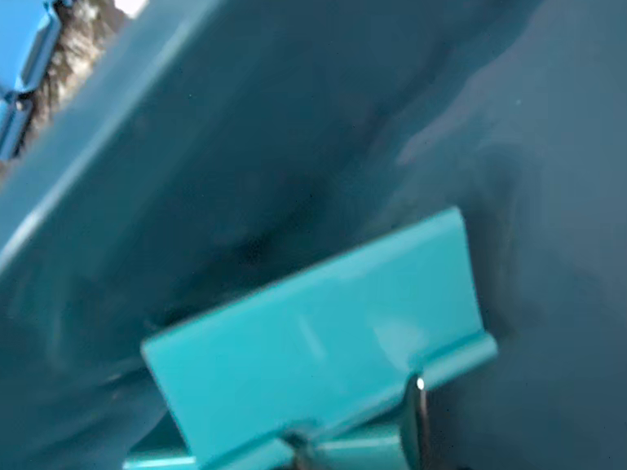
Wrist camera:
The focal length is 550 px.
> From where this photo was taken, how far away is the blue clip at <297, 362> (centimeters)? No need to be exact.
8 cm
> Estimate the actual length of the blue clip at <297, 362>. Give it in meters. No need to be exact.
0.05 m
